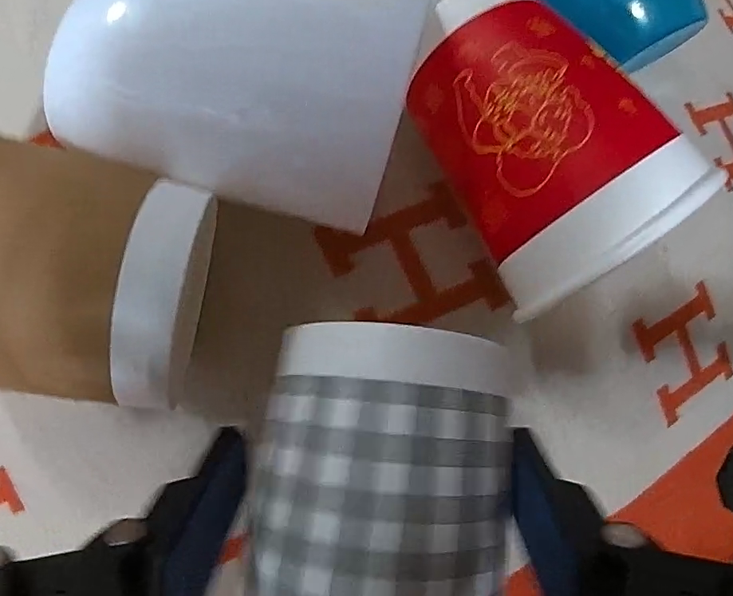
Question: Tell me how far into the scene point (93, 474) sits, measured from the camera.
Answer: 12.7 cm

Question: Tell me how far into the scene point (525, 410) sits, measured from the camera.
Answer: 14.7 cm

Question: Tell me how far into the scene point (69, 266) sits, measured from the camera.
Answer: 8.1 cm

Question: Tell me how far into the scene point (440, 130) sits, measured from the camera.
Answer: 11.7 cm

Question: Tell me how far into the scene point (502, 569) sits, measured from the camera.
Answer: 9.2 cm

